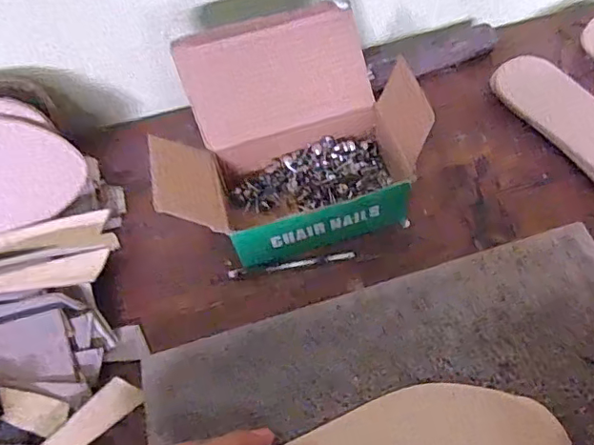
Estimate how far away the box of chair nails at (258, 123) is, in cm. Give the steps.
Edges: (147, 138), (427, 138)
True span parallel to the image plane ≈ 18.2 cm
Apparent span = 427 - 147 = 280 px
Focal length ≈ 530 px
Distance from the camera = focal length · true span / apparent span = 530 · 18.2 / 280 = 34.5 cm
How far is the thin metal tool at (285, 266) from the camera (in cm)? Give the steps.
Edges: (227, 275), (355, 255)
True span parallel to the image plane ≈ 8.8 cm
Apparent span = √((355 - 227)² + (275 - 255)²) = 130 px
Distance from the camera = focal length · true span / apparent span = 530 · 8.8 / 130 = 35.9 cm
